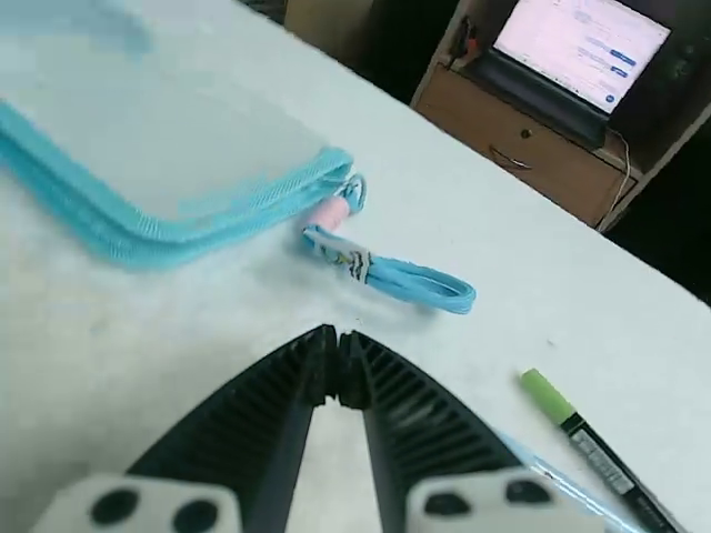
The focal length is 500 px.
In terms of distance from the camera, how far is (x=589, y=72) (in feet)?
4.127

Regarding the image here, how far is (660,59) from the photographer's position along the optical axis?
1.185m

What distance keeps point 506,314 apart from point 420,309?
58mm

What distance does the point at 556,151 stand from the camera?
1143mm

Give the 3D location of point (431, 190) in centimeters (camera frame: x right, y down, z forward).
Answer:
(4.8, -5.5, 36.4)

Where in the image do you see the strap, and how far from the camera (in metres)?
[400,283], 0.233 metres

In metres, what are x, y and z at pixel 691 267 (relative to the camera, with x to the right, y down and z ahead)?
(1.097, 0.003, 1.691)

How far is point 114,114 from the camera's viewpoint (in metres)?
0.273

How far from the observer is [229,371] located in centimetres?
18.3

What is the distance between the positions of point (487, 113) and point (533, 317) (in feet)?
3.146

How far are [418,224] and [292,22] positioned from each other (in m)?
0.994

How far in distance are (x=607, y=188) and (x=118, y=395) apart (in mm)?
1186

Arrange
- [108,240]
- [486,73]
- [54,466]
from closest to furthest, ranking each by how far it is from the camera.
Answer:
[54,466] < [108,240] < [486,73]

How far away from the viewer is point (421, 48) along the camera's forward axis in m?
1.716

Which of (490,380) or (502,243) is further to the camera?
(502,243)

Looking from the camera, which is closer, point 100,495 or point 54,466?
point 100,495

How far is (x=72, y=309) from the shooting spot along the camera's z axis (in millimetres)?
172

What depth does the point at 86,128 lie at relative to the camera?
0.253m
